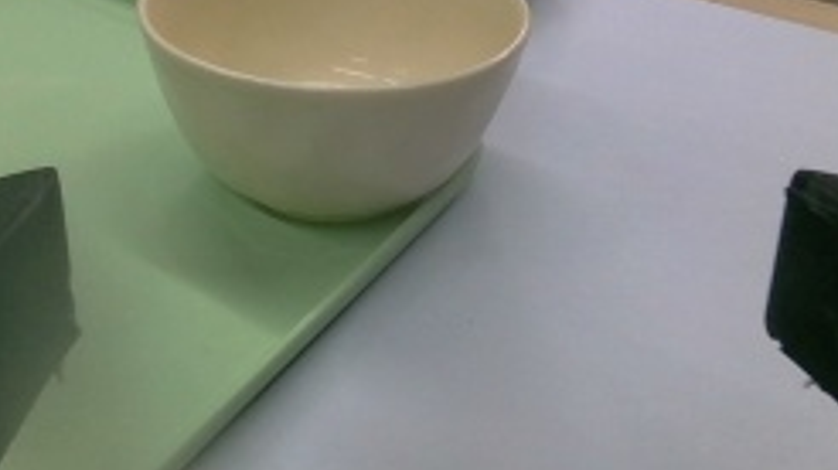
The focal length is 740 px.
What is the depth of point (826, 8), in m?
0.446
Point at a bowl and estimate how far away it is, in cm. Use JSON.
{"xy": [335, 39], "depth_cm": 29.2}
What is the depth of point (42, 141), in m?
0.273
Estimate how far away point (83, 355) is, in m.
0.194
